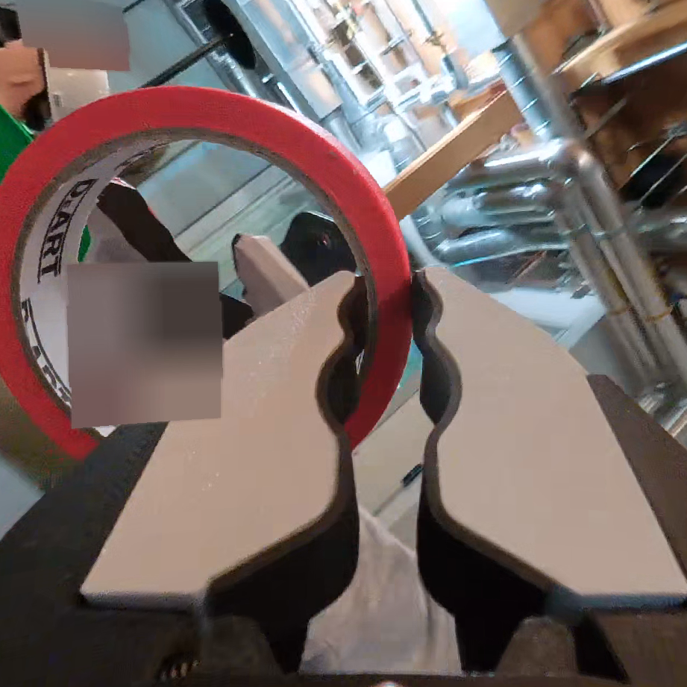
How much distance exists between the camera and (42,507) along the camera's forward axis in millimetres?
78

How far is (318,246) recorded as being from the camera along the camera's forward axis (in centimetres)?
34.0

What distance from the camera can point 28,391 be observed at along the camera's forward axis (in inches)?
5.87

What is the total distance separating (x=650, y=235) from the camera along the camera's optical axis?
2.80 m

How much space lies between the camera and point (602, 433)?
0.08 metres

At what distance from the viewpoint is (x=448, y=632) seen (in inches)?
16.06

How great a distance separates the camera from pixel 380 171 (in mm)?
4561

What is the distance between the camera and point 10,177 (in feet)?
0.45

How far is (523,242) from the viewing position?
146.78 inches

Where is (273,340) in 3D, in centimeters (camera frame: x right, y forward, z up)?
(-1.1, 10.3, 0.1)
